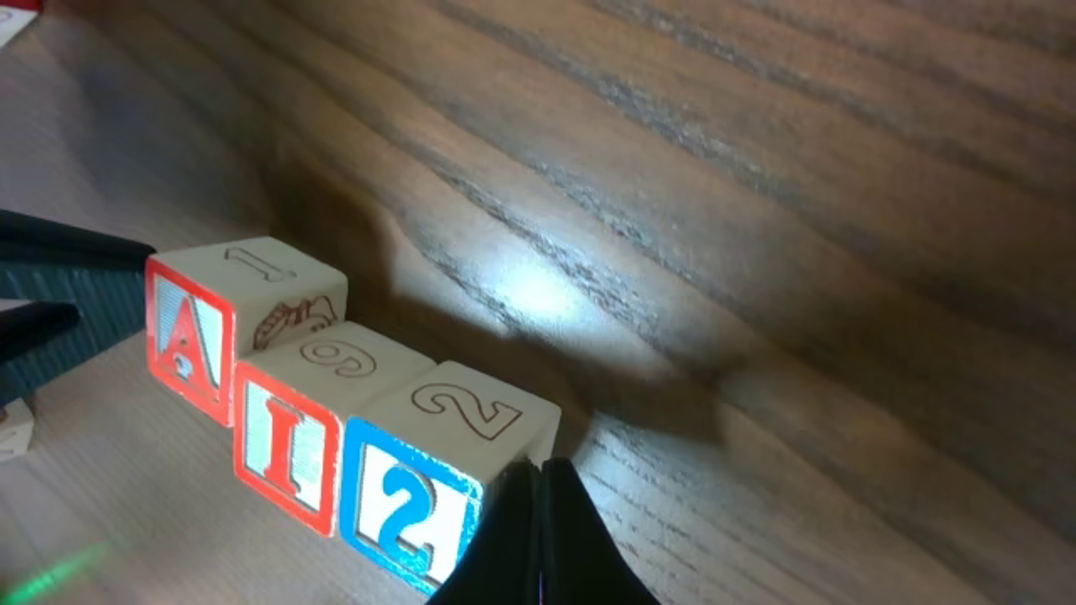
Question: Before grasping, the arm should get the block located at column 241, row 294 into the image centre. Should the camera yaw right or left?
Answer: left

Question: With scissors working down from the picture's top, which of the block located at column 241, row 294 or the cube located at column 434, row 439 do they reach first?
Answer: the block

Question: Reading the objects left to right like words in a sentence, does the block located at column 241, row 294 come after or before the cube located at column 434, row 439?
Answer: before

